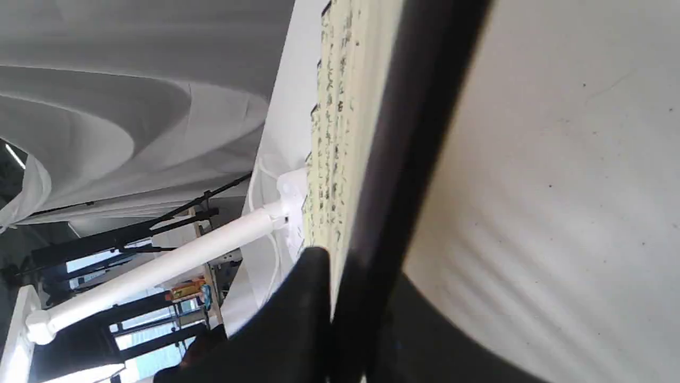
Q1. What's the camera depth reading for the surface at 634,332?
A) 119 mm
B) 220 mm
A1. B) 220 mm

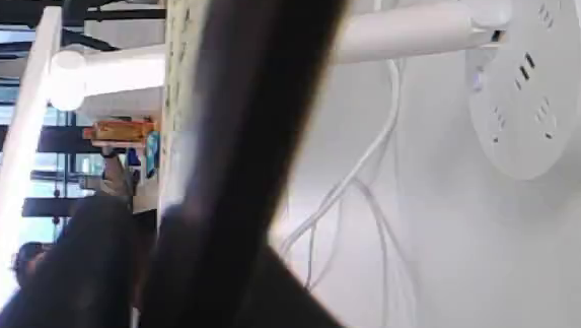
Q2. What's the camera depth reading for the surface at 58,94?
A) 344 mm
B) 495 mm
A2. B) 495 mm

